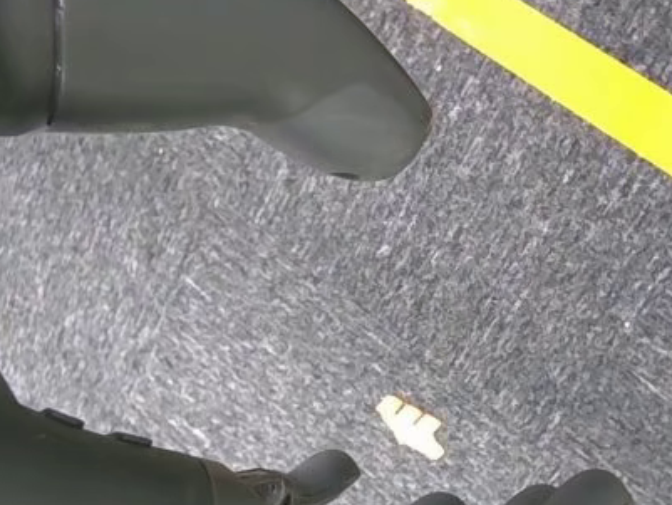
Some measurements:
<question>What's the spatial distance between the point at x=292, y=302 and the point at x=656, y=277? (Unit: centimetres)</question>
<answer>About 44.1 centimetres apart.</answer>
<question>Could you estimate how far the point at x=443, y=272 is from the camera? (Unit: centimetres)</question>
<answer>Roughly 79.6 centimetres from the viewpoint.</answer>
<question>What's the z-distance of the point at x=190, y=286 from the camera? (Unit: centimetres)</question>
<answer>I'd estimate 100.8 centimetres.</answer>
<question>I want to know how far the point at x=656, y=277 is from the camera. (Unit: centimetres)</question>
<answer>About 66.9 centimetres from the camera.</answer>
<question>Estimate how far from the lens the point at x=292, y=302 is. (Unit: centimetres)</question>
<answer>I'd estimate 91.6 centimetres.</answer>
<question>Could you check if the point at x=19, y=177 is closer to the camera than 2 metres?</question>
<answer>Yep</answer>
